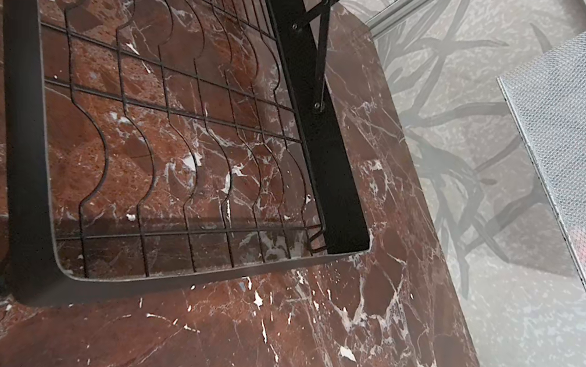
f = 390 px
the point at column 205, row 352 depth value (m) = 0.280
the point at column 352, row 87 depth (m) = 0.673
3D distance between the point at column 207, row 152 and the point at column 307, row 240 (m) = 0.143
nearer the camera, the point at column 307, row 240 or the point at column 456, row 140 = point at column 307, row 240
